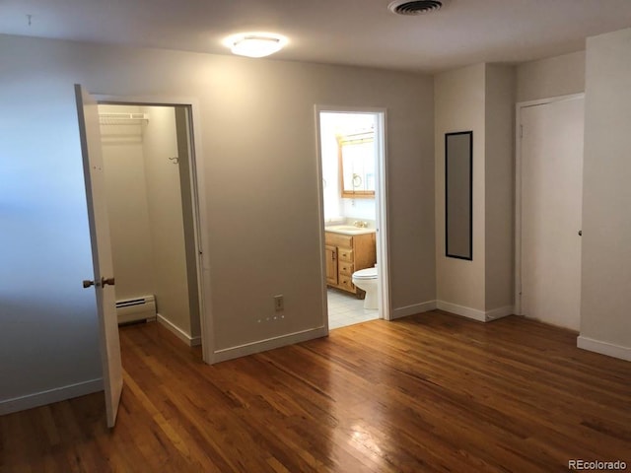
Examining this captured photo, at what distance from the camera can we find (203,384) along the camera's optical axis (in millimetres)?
3473

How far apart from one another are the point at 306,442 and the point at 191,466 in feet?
1.95

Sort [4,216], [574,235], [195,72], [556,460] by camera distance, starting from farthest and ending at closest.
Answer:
[574,235] → [195,72] → [4,216] → [556,460]

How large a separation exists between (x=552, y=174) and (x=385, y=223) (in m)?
1.50

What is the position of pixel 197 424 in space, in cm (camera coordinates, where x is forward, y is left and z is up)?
(292, 69, -110)

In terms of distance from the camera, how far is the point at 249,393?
10.9 feet

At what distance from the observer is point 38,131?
3.08 metres

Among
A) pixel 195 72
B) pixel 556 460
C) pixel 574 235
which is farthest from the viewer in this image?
pixel 574 235

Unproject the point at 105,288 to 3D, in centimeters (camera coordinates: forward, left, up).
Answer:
(294, 124, -30)

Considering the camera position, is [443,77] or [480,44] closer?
[480,44]

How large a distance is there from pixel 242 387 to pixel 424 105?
311 cm

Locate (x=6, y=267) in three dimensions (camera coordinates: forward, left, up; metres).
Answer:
(3.08, 1.90, -0.19)

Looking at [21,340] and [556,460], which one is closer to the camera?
[556,460]

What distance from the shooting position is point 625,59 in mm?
3432

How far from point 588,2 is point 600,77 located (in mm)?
951

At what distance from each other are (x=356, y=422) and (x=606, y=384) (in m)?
1.69

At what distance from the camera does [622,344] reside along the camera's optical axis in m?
3.63

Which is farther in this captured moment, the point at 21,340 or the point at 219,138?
the point at 219,138

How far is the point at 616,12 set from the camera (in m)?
2.99

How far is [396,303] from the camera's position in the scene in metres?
4.83

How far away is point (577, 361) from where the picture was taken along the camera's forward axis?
3.64 m

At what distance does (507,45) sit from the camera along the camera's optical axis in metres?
3.74

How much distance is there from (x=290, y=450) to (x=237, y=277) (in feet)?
5.29
